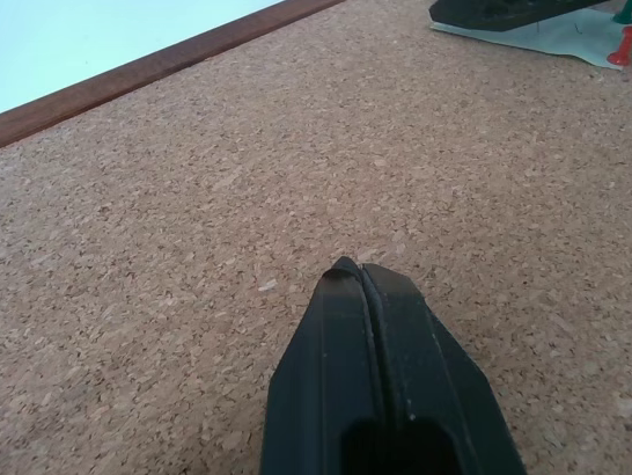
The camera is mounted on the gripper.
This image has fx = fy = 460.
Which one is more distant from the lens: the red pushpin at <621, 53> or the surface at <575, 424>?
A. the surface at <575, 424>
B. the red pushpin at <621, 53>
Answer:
B
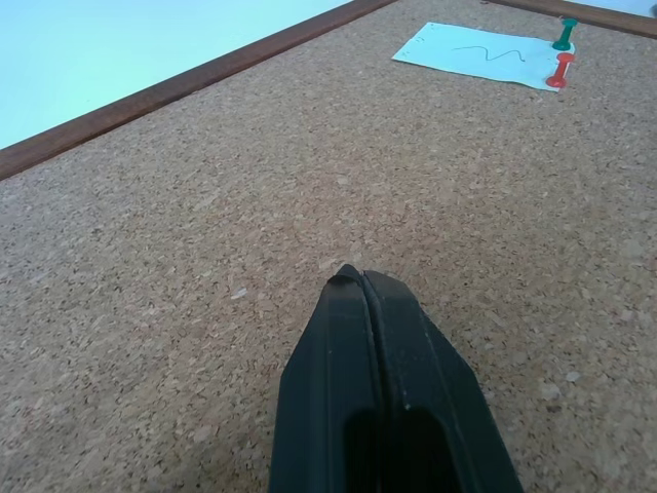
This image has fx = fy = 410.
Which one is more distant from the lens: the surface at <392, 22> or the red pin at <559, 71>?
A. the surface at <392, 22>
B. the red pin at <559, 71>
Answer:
A
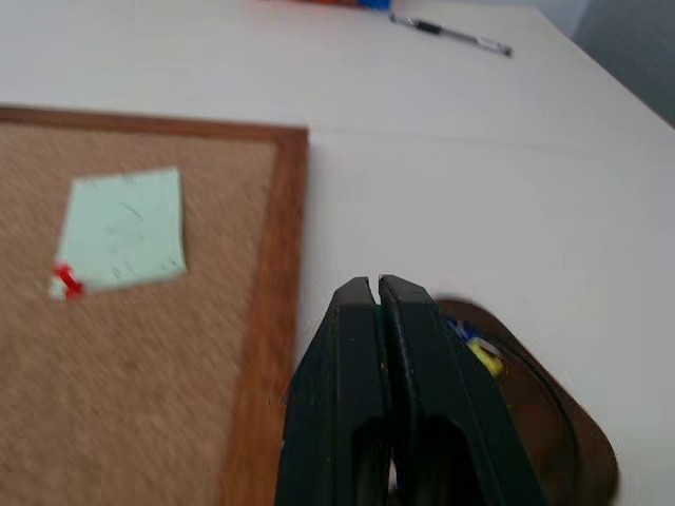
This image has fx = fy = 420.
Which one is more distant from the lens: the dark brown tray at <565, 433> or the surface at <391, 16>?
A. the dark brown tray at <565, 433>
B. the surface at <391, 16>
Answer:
B
